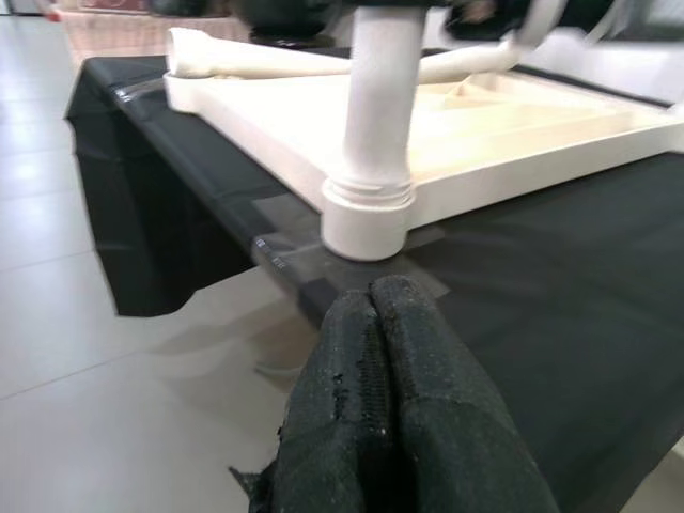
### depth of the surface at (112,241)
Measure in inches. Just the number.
32.5

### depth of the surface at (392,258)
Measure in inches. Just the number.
10.3

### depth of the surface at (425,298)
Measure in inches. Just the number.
3.4

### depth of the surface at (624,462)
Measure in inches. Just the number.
6.7

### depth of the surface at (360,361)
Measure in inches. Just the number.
2.7

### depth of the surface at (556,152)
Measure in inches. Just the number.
13.3

